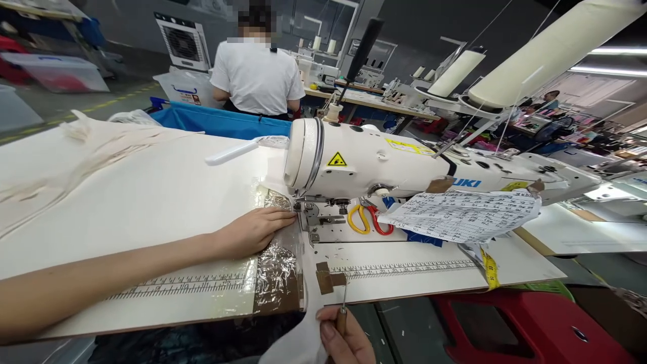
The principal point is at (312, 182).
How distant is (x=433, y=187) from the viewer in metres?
0.21

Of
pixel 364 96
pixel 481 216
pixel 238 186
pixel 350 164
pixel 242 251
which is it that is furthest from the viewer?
pixel 364 96

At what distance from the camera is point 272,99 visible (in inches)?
35.00

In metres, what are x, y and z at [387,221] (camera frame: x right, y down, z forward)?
(0.145, 0.100, 0.312)

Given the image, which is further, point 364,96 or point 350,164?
point 364,96

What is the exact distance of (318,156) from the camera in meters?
0.16

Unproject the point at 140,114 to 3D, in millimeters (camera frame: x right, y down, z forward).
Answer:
(-586, -307, 544)

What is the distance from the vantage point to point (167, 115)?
2.194 ft

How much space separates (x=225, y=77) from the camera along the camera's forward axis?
788 mm

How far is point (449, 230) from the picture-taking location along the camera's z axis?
11.44 inches

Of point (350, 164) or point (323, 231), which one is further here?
point (323, 231)

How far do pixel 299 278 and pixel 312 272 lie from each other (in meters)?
0.02

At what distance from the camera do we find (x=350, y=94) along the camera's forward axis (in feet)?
4.56

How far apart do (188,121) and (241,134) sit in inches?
9.21

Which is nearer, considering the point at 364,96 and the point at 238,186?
the point at 238,186

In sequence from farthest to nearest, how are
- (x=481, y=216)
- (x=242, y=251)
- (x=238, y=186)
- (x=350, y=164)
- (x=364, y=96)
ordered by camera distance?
(x=364, y=96), (x=238, y=186), (x=481, y=216), (x=242, y=251), (x=350, y=164)

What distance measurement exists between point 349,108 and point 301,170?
1784mm

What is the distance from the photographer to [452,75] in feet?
1.23

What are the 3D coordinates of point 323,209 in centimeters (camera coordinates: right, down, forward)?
(2.4, 8.4, 37.3)

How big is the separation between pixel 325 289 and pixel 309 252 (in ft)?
0.23

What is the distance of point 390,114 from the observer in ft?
5.80

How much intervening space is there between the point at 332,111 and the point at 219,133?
706mm

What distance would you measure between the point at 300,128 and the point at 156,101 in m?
0.84
